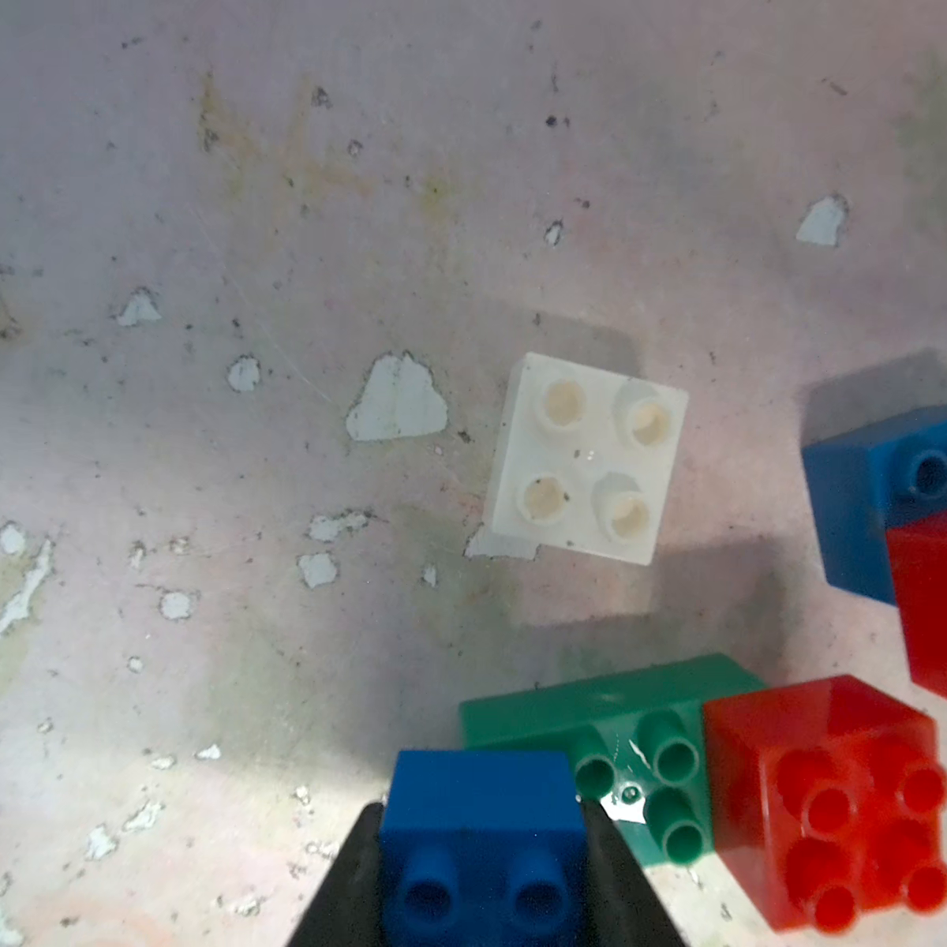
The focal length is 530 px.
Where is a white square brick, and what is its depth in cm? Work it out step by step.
Pixel: (590, 428)
Edge pixels: (499, 439), (670, 477)
Size in pixels = √((670 − 499)² + (477 − 439)²) = 175 px
Actual size ≈ 3.2 cm
Depth = focal length × actual size / size in pixels = 530 × 3.2 / 175 = 9.7 cm
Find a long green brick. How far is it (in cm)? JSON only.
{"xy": [622, 721], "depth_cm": 10.2}
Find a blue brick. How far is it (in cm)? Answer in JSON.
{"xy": [906, 468], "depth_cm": 9.8}
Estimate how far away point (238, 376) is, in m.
0.10
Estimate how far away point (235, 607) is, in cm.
10.9
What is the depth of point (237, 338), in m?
0.10
